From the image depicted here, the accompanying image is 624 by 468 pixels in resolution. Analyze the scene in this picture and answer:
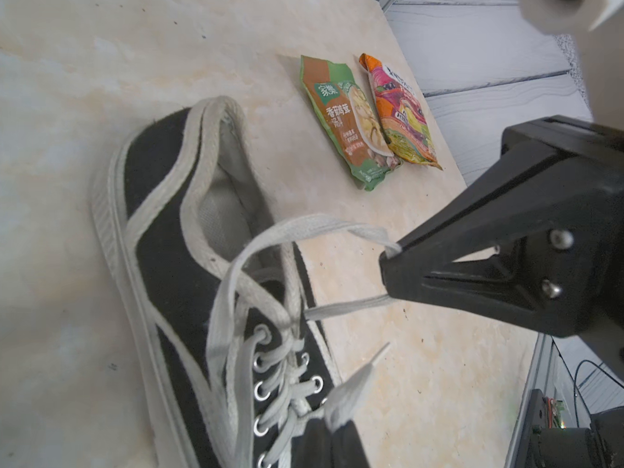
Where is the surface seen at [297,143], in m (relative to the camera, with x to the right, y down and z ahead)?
(-0.013, -0.079, 0.298)

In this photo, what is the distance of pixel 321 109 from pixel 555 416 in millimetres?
500

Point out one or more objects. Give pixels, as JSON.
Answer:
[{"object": "flat white lace", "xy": [347, 394]}]

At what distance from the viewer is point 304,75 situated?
12.94 inches

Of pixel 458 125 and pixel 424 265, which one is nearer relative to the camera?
pixel 424 265

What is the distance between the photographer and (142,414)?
0.143 meters

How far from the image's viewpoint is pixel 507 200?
10.6 centimetres

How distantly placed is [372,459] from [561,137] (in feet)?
0.722

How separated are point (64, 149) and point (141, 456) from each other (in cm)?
14.7

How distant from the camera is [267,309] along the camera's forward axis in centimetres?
12.0

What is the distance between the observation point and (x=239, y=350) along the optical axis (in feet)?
0.383

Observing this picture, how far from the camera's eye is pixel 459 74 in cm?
62.7

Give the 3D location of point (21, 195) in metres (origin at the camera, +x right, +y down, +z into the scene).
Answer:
(-0.134, -0.016, 0.148)

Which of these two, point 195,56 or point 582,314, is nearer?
point 582,314

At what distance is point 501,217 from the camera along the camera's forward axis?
10.2 cm

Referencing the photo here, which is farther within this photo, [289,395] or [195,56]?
[195,56]

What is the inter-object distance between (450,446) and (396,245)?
0.263 metres

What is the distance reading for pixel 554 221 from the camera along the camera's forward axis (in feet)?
0.306
